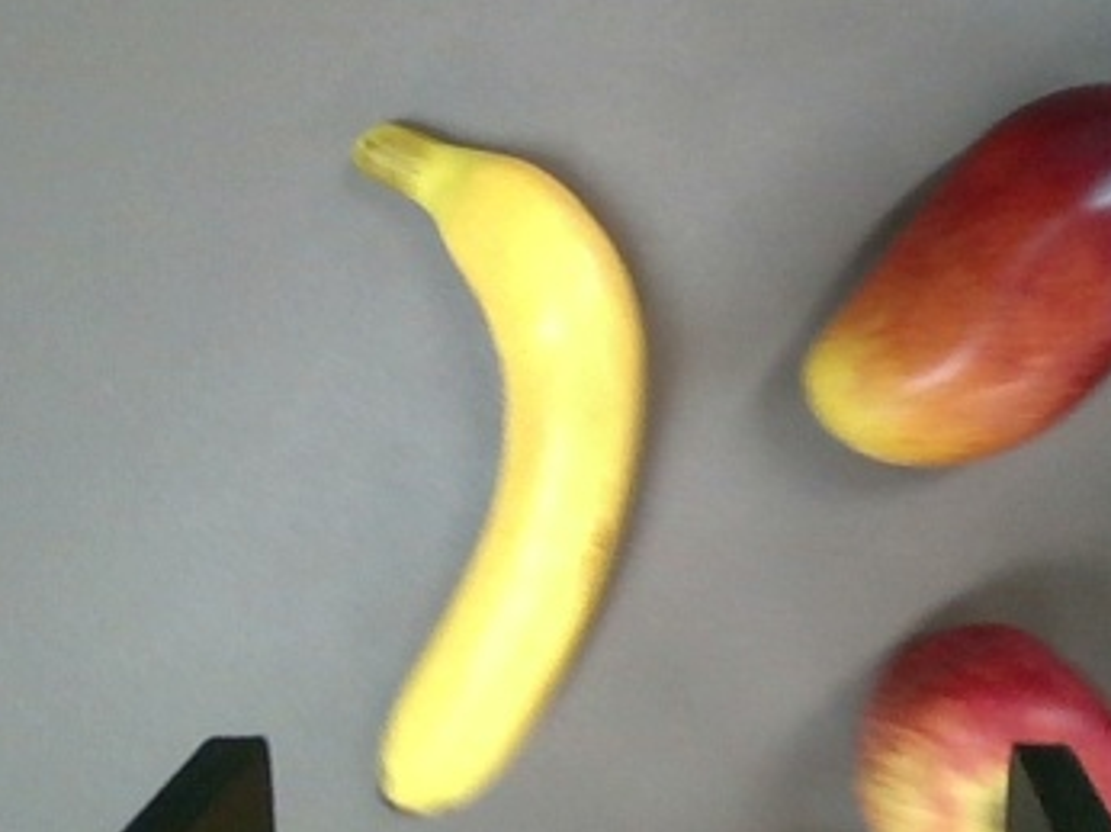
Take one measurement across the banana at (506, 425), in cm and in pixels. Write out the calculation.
Real span ≈ 16.4 cm
Edge pixels: (495, 151), (520, 748)
Apparent span = √((520 - 495)² + (748 - 151)²) = 598 px
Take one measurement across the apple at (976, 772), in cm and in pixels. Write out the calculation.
Real span ≈ 6.7 cm
Edge pixels: (871, 831), (1106, 700)
Apparent span = √((1106 - 871)² + (831 - 700)²) = 269 px
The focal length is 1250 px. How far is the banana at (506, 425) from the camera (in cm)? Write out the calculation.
Distance from the camera = focal length × real span / apparent span = 1250 × 16.4 / 598 = 34.3 cm
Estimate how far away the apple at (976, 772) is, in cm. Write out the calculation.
Distance from the camera = focal length × real span / apparent span = 1250 × 6.7 / 269 = 31.1 cm
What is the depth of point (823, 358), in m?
0.32
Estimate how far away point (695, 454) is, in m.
0.36
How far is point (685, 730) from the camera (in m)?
0.37
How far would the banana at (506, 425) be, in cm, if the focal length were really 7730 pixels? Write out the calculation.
Distance from the camera = focal length × real span / apparent span = 7730 × 16.4 / 598 = 212.0 cm
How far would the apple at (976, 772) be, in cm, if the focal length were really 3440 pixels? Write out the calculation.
Distance from the camera = focal length × real span / apparent span = 3440 × 6.7 / 269 = 85.7 cm
